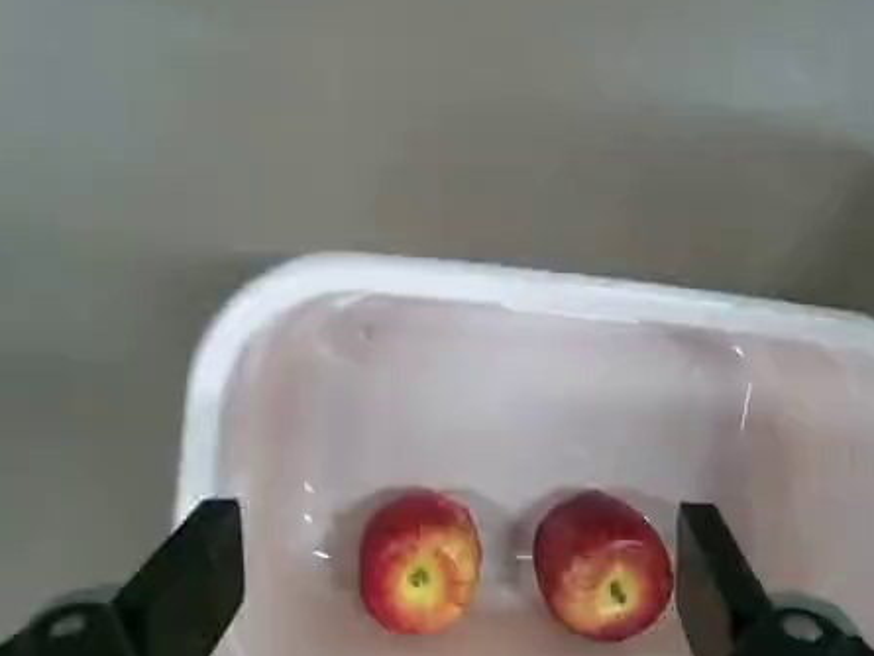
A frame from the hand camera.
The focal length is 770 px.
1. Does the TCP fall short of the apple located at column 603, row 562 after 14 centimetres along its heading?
Yes
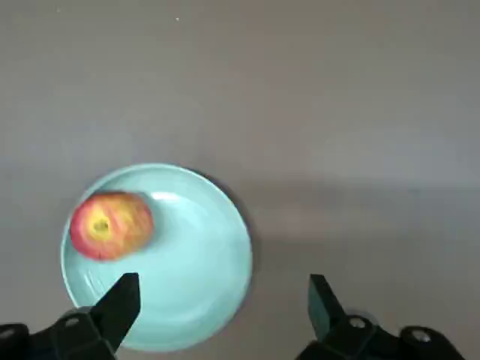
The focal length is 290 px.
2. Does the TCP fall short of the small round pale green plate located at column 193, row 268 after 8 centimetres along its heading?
Yes
